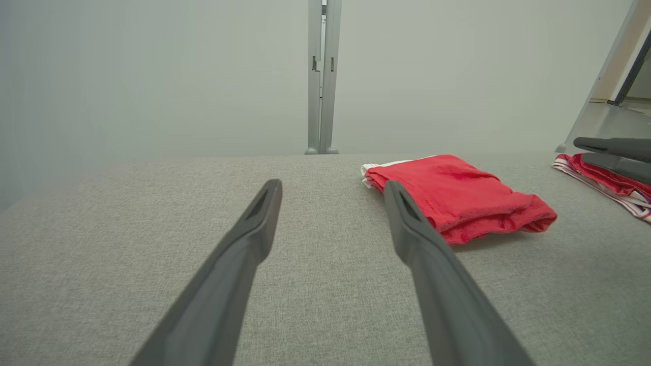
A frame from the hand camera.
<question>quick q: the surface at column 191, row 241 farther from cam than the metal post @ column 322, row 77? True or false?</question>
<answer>False</answer>
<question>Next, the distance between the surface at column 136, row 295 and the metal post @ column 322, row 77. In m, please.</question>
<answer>0.627 m</answer>
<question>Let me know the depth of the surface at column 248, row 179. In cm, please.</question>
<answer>It's about 36.1 cm away.</answer>
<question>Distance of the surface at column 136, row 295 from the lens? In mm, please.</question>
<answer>Roughly 201 mm.</answer>
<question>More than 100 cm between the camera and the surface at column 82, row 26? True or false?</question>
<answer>False</answer>
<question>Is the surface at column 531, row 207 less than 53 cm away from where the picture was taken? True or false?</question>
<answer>True</answer>
